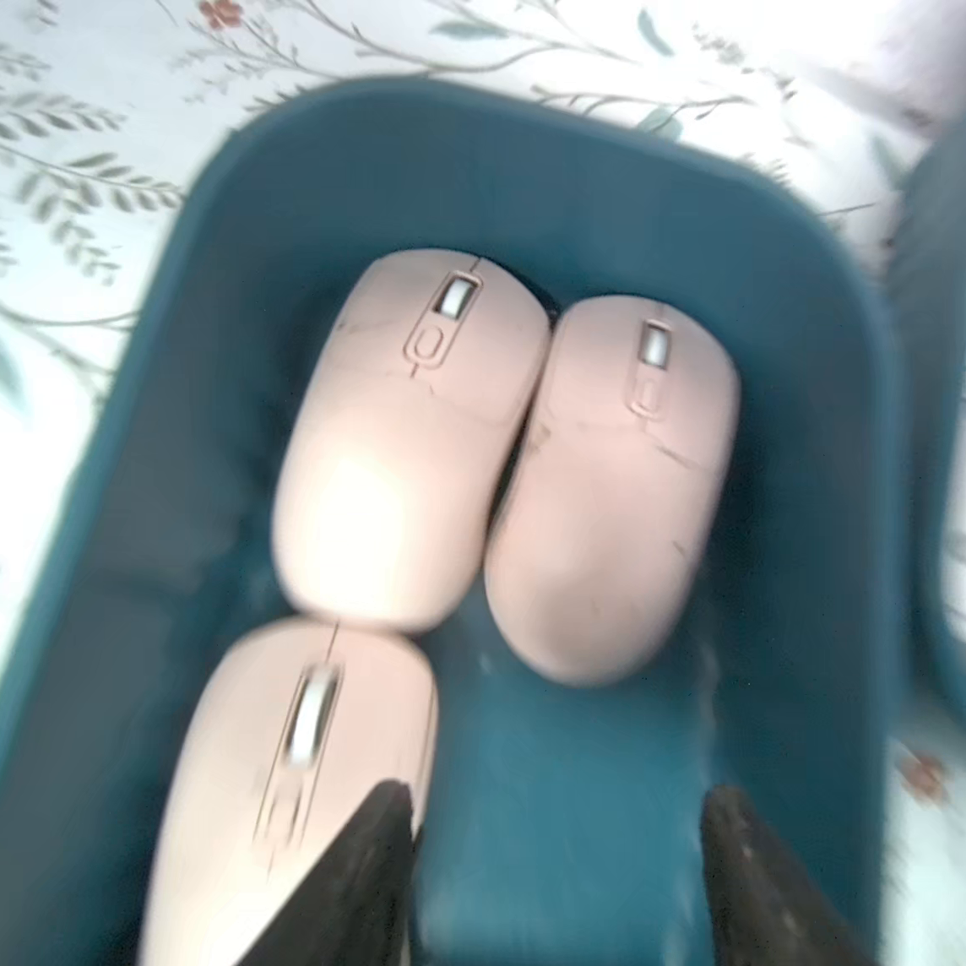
[request] Quick one: fingertip distance to the teal storage box at pixel (560, 884)? A rough figure will do.
[reply] Roughly 91mm
